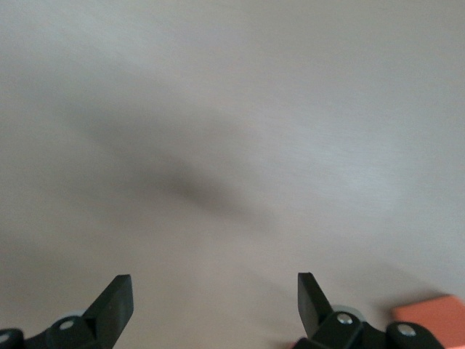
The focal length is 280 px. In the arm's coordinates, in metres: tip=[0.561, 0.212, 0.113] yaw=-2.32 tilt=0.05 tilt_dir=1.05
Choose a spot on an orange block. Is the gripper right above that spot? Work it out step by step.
Orange block: pixel (441, 314)
Where the gripper would land: (228, 220)
Gap right in the image ≈ 0.205 m
Gap up in the image ≈ -0.088 m
Image right, in the arm's axes = (cos(yaw), sin(yaw)) = (cos(-2.32), sin(-2.32)) = (-0.681, -0.732)
Image up, in the arm's axes = (-sin(yaw), cos(yaw)) = (0.732, -0.681)
Move = gap right × image right + gap up × image up = 0.205 × (-0.681, -0.732) + (-0.088) × (0.732, -0.681) = (-0.204, -0.090) m
Target = tip + move = (0.561, 0.212) + (-0.204, -0.090) = (0.357, 0.122) m
Length of the move = √((-0.204)² + (-0.090)²) = 0.223 m
Lined up (within 0.02 m)? 0.223 ≥ 0.02, so no
